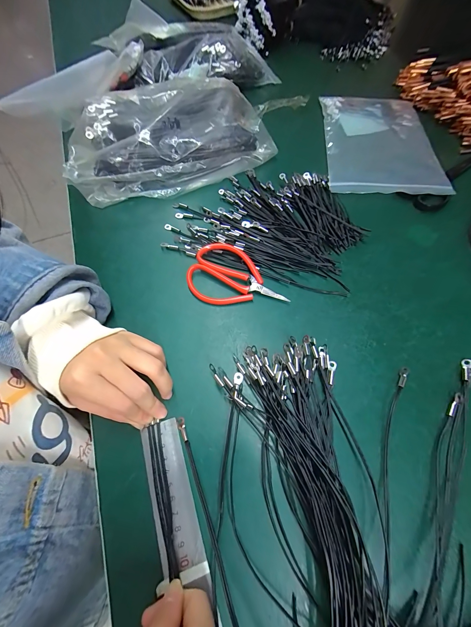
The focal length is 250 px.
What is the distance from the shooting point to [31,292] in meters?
0.211

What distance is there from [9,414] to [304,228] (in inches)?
12.93

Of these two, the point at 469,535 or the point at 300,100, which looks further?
the point at 300,100

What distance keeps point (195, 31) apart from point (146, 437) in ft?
2.010

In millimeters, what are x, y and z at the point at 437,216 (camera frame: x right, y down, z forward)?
(257, -123, 323)

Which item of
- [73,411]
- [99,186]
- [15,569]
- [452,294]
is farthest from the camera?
[99,186]

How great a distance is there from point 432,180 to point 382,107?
0.184 m

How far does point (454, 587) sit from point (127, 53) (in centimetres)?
68.7

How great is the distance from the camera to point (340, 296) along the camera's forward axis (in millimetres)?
281

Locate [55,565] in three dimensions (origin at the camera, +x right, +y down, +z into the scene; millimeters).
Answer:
(-127, 178, 179)

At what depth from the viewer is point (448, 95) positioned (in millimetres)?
392

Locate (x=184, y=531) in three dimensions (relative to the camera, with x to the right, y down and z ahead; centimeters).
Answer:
(-3.9, 16.8, 19.6)

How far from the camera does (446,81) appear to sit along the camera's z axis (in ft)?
1.292

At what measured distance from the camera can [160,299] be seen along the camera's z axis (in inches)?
11.44

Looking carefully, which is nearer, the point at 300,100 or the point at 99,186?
the point at 99,186

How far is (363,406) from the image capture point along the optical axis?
23.4 cm

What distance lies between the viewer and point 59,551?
186 mm

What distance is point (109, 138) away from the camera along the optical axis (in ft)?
1.151

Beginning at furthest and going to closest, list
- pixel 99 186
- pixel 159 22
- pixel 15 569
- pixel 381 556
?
pixel 159 22
pixel 99 186
pixel 381 556
pixel 15 569

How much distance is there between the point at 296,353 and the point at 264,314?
0.181ft

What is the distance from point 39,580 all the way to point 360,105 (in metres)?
0.664

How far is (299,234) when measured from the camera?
0.310m
